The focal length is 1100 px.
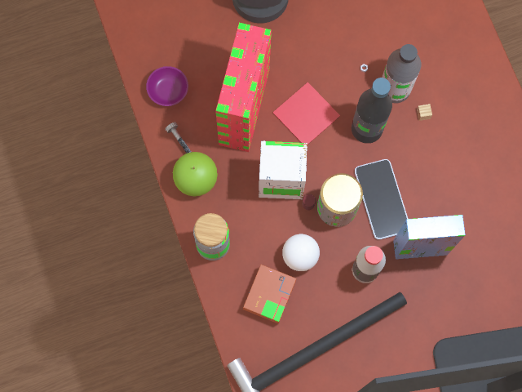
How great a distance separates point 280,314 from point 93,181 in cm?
86.9

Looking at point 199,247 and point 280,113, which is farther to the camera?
point 280,113

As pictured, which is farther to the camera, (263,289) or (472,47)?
(472,47)

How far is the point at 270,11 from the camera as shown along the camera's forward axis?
2.084 metres

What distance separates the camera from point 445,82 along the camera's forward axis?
2.090 metres

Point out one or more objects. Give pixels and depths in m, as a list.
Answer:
- ball (301, 252): 1.939 m
- tile (306, 113): 2.067 m

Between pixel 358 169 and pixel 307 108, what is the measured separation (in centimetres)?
15.2

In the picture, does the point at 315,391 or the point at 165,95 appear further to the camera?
the point at 165,95

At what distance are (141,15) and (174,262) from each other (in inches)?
27.93

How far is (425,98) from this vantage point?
2.082m

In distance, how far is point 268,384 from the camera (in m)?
1.929

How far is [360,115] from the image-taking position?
6.363 feet

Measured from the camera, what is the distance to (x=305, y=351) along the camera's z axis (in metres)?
1.939

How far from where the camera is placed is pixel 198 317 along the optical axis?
8.474ft

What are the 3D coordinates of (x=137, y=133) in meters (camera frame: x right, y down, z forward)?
(-0.302, -0.153, 2.691)

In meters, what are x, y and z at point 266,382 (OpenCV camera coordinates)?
(0.009, 0.326, 1.925)

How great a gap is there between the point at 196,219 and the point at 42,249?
0.725 metres

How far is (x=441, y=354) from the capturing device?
6.410ft
